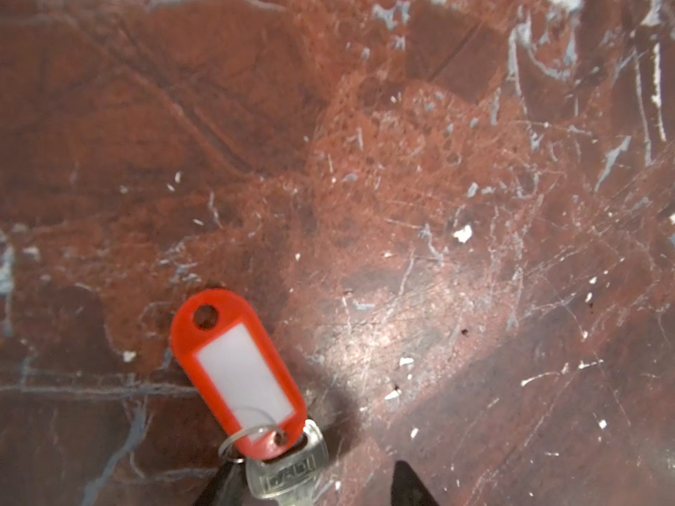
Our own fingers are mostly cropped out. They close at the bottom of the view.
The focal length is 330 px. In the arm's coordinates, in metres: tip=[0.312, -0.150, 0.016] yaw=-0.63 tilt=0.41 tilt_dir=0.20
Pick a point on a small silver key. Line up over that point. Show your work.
Small silver key: at (282, 480)
Spot straight below the gripper: (306, 468)
Gap right in the picture ≈ -0.007 m
Gap up in the picture ≈ -0.002 m
Picture right, in the arm's axes = (cos(yaw), sin(yaw)) = (cos(-0.63), sin(-0.63)) = (0.808, -0.589)
Picture up, in the arm's axes = (-sin(yaw), cos(yaw)) = (0.589, 0.808)
Move = gap right · picture right + gap up · picture up = -0.007 · (0.808, -0.589) + (-0.002) · (0.589, 0.808) = (-0.007, 0.003) m
Target = tip + move = (0.312, -0.150) + (-0.007, 0.003) = (0.305, -0.147) m
Length of the move = √((-0.007)² + 0.003²) = 0.008 m
Lined up already (within 0.02 m)? 0.008 < 0.02, so yes
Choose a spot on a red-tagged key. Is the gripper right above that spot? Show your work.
Red-tagged key: at (223, 348)
Spot straight below the gripper: (306, 468)
Gap right in the picture ≈ -0.022 m
Gap up in the picture ≈ 0.039 m
Picture right, in the arm's axes = (cos(yaw), sin(yaw)) = (cos(-0.63), sin(-0.63)) = (0.808, -0.589)
Picture up, in the arm's axes = (-sin(yaw), cos(yaw)) = (0.589, 0.808)
Move = gap right · picture right + gap up · picture up = -0.022 · (0.808, -0.589) + 0.039 · (0.589, 0.808) = (0.005, 0.044) m
Target = tip + move = (0.312, -0.150) + (0.005, 0.044) = (0.317, -0.106) m
Length of the move = √(0.005² + 0.044²) = 0.044 m
Lined up (within 0.02 m)? 0.044 ≥ 0.02, so no
